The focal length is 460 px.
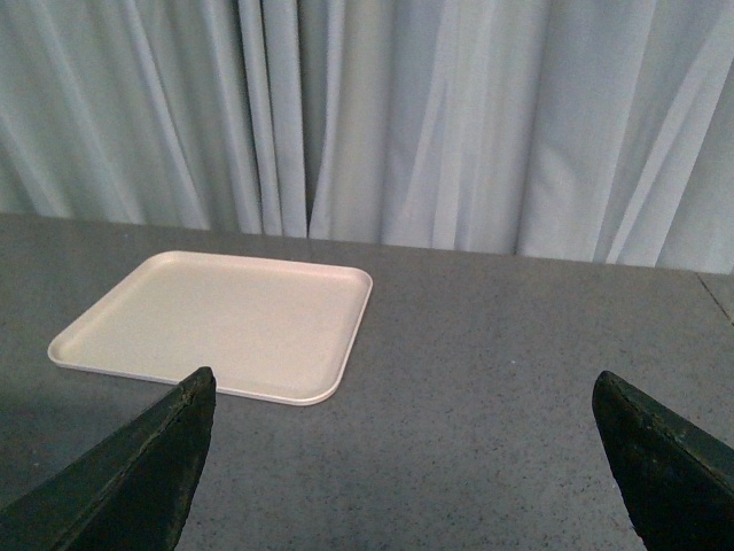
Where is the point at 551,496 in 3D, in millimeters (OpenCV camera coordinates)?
(134, 157, 331)

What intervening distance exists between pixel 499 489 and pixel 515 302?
25.2 centimetres

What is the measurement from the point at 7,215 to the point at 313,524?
0.81 meters

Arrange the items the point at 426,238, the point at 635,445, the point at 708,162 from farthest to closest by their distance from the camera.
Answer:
the point at 426,238 → the point at 708,162 → the point at 635,445

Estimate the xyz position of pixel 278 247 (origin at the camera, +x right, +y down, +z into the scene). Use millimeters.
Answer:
(-131, -49, 670)

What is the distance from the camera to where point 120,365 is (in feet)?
1.50

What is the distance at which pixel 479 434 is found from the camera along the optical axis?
1.245ft

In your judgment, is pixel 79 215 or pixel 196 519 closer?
pixel 196 519

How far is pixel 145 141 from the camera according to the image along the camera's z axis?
0.67 metres

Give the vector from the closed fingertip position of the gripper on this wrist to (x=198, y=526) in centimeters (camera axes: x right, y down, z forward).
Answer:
(-12.6, 14.9, 21.6)

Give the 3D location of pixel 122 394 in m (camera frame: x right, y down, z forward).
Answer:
(-0.229, 0.106, 0.423)

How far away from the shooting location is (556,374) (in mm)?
436

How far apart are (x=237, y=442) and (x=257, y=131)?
0.41 meters

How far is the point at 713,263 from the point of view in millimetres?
566

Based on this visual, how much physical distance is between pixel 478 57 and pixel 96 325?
51.9 cm

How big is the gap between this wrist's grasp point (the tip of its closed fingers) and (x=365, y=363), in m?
0.36

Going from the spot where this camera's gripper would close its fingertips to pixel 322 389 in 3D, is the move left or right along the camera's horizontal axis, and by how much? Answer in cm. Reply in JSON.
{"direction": "left", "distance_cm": 4.9}

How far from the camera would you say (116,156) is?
68.3cm

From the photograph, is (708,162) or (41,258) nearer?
(708,162)

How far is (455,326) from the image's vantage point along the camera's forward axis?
0.50 meters

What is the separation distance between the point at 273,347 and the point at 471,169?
32.6cm

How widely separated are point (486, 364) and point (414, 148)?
0.27 metres

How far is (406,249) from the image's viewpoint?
658 millimetres

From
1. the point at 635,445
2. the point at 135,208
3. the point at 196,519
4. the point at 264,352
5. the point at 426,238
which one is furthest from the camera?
the point at 135,208

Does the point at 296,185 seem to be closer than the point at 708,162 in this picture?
No

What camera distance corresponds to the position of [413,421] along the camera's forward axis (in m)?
0.39

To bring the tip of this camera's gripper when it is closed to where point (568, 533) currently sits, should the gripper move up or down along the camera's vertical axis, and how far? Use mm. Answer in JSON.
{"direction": "down", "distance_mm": 149}
